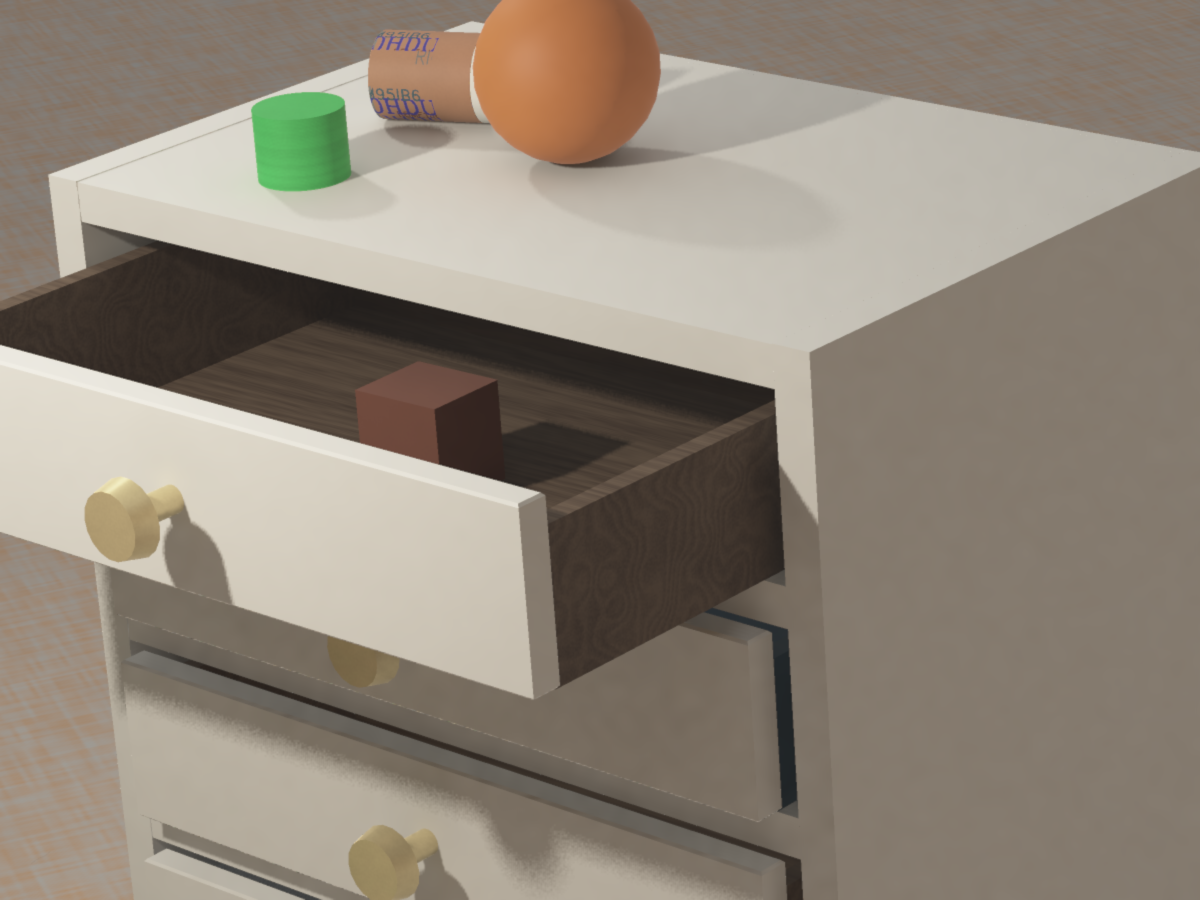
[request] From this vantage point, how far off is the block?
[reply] It's roughly 147 cm from the lens.
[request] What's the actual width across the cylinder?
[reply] I'd say 3 cm.
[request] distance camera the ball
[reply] Maybe 153 cm.
